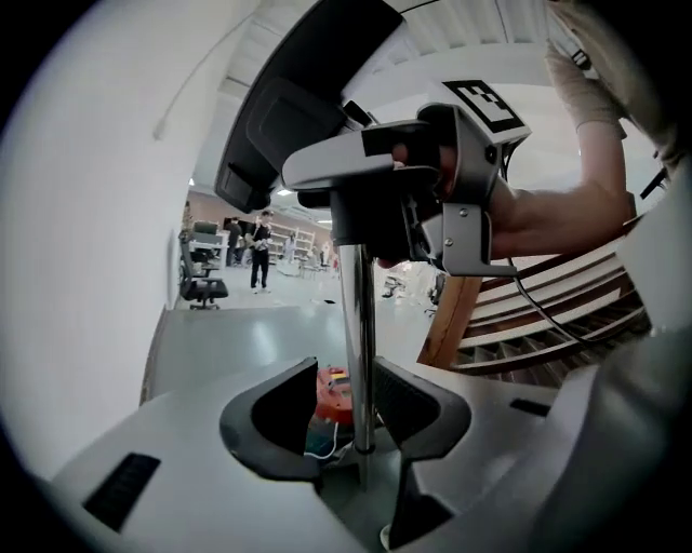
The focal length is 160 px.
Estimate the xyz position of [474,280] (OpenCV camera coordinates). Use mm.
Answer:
(551, 11, 597)

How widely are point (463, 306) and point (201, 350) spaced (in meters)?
1.656

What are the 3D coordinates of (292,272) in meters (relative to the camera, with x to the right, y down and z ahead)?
(-1.849, -0.170, 5.492)

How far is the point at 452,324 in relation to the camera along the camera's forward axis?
2.128 feet

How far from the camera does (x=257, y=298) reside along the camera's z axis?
2827mm

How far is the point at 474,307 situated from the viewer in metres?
0.595

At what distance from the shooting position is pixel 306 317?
2.062m

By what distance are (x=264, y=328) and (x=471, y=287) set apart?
5.573 feet

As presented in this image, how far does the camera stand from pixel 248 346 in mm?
1169

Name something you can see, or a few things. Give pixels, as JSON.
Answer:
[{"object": "chrome wand", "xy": [358, 314]}]

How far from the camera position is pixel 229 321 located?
1.414m

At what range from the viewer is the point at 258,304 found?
2.596 meters

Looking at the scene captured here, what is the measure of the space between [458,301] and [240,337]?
160.5 cm

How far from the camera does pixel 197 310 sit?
1371mm

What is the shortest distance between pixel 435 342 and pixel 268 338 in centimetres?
134.0
